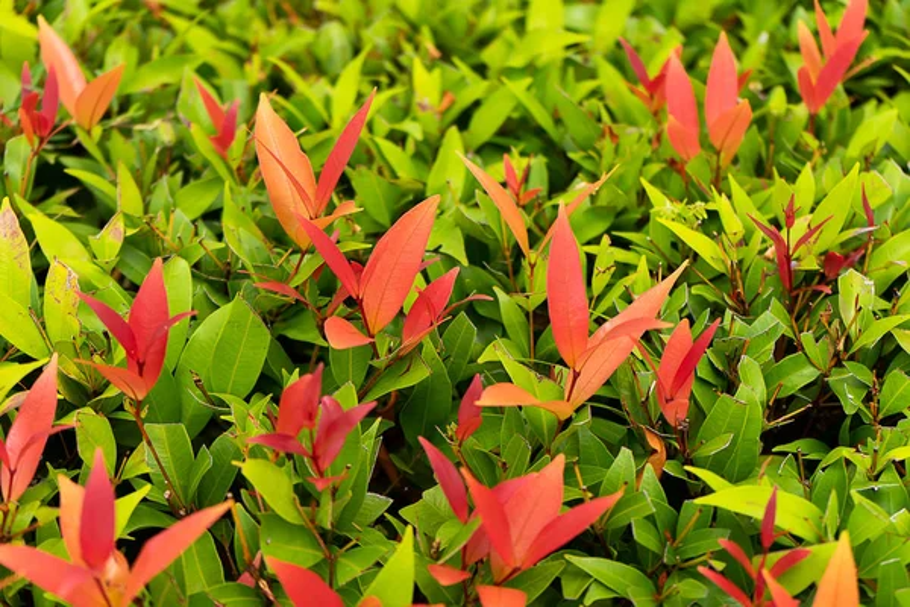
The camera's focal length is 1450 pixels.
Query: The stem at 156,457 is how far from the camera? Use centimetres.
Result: 53.4 cm
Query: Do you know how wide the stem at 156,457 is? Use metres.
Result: 0.002 m
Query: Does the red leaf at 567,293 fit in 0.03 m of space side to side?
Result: yes
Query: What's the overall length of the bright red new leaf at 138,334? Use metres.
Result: 0.050 m
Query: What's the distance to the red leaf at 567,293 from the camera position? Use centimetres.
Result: 52.5 cm
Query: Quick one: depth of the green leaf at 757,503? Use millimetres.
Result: 501 mm
